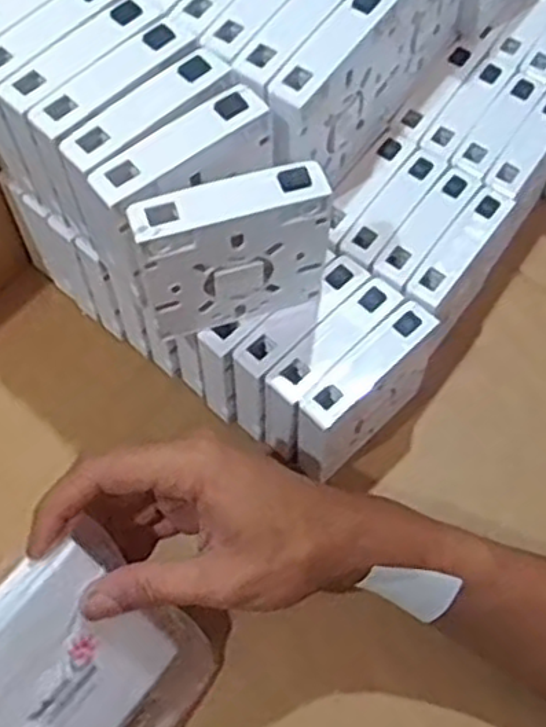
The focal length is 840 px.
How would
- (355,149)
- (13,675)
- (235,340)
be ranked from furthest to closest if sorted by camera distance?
(355,149) → (235,340) → (13,675)

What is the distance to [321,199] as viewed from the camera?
36.1cm

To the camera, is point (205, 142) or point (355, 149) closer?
point (205, 142)

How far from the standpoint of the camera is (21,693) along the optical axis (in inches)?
13.72

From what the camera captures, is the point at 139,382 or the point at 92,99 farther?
the point at 139,382

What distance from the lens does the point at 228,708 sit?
0.429m

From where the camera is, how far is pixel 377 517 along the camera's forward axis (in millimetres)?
377

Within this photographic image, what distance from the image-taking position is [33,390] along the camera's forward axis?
1.665 feet

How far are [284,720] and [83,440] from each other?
19.4 cm

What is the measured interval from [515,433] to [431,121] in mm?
192

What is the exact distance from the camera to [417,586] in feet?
1.234

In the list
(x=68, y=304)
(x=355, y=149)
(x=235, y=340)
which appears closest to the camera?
(x=235, y=340)

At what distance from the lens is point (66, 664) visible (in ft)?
1.183

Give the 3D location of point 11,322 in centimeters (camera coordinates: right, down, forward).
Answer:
(-15.9, -2.5, 52.1)

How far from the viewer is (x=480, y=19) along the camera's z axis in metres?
0.521

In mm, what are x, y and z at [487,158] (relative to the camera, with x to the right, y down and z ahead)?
(123, -117, 483)

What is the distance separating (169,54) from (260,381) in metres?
0.159

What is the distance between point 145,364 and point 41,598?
19.4 cm

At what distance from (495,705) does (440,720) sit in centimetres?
3.3

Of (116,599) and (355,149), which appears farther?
(355,149)

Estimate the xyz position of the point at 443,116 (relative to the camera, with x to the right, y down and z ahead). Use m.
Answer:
(0.100, -0.145, 0.499)

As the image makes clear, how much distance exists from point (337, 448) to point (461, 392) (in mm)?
99

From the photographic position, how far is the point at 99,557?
370 millimetres
